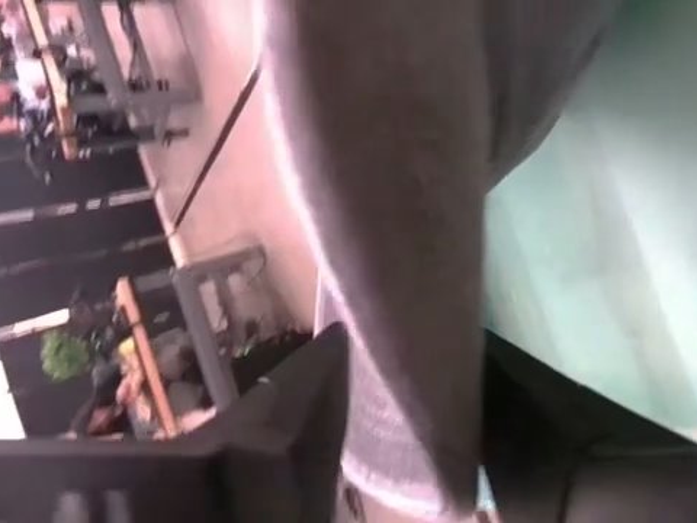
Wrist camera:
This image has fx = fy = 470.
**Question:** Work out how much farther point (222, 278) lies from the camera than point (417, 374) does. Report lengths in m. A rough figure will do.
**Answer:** 3.0 meters

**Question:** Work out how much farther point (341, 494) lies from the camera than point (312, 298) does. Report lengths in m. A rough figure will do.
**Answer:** 0.5 meters

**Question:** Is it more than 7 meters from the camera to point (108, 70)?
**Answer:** nope

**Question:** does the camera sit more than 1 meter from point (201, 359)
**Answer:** yep

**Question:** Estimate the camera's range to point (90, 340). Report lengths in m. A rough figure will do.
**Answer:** 2.6 meters

